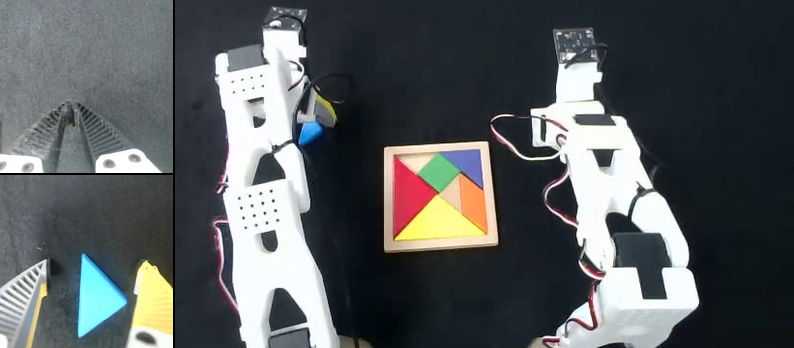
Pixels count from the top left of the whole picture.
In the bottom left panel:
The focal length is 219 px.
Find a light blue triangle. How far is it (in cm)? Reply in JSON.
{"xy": [97, 296], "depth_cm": 11.0}
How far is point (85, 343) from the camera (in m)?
0.126
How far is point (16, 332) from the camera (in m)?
0.077
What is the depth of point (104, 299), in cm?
11.1
